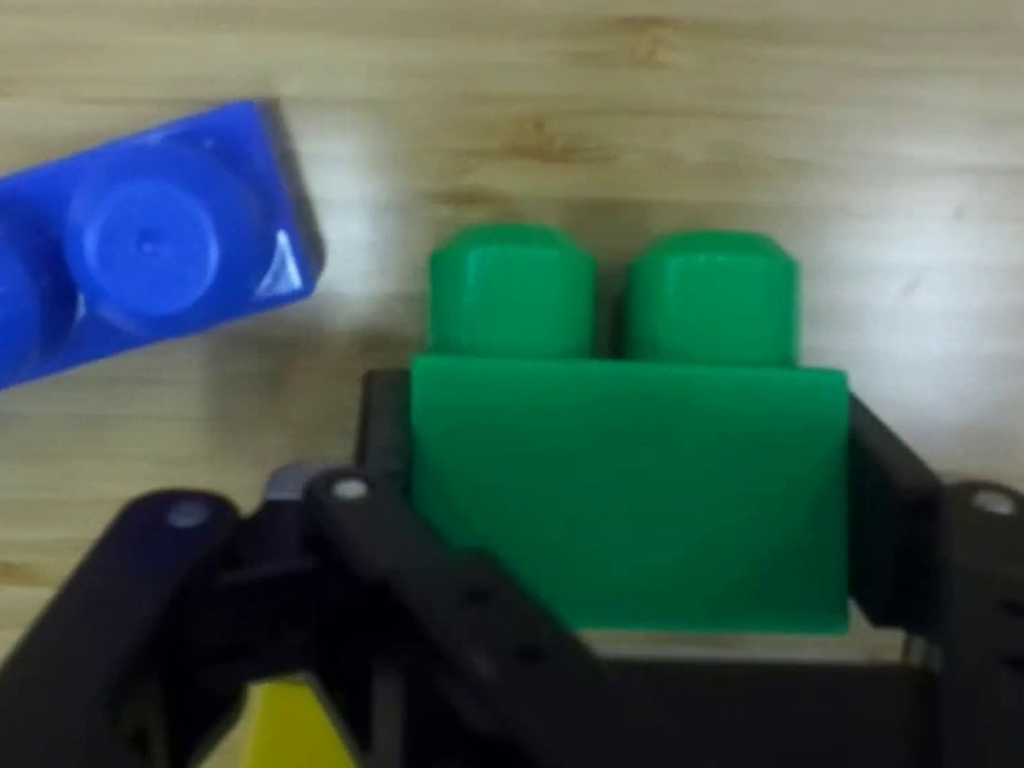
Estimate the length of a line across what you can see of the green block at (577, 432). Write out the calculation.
Physical span ~ 6.2 cm
Opposite edges: (413, 432), (845, 432)
Span in pixels = 845 - 413 = 432 px
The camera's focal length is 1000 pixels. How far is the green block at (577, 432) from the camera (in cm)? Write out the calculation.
Depth = focal length * physical span / span in pixels = 1000 * 6.2 / 432 = 14.4 cm
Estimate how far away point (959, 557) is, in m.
0.107
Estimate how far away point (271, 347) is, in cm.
17.6
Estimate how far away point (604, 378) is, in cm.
14.2
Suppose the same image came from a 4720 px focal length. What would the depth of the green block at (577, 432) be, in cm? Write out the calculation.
Depth = focal length * physical span / span in pixels = 4720 * 6.2 / 432 = 67.7 cm
